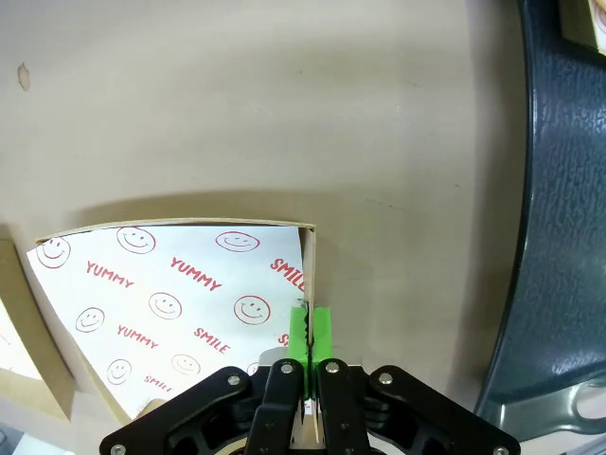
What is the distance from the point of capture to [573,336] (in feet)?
0.510

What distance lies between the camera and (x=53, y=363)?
186 millimetres

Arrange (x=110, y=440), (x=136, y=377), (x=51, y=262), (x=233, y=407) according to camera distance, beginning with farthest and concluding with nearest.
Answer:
1. (x=136, y=377)
2. (x=51, y=262)
3. (x=233, y=407)
4. (x=110, y=440)

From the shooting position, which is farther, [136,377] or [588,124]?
[136,377]

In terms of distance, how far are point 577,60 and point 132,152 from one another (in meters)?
0.202

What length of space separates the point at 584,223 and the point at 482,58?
94mm

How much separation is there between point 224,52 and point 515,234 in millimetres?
149

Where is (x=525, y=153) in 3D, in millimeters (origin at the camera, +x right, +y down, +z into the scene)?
(91, -34, 118)

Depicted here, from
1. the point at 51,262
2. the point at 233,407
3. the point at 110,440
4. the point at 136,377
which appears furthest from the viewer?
the point at 136,377

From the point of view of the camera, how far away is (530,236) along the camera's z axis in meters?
0.133

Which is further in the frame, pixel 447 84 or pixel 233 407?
pixel 447 84

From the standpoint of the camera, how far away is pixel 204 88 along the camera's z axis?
0.125 metres

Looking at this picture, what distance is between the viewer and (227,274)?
147 mm

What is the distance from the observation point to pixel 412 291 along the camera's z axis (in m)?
0.155

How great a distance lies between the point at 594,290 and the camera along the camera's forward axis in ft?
0.469

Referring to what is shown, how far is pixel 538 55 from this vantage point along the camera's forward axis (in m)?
0.103

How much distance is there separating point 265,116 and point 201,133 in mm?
28

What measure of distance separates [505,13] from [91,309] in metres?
0.237

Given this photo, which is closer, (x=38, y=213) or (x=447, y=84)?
(x=447, y=84)

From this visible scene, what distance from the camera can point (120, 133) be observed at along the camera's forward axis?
13.3 cm

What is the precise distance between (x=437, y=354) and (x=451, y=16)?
164 mm

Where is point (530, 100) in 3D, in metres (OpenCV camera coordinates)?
(0.090, -0.053, 0.108)

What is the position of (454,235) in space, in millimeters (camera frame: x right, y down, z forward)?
(67, 0, 142)
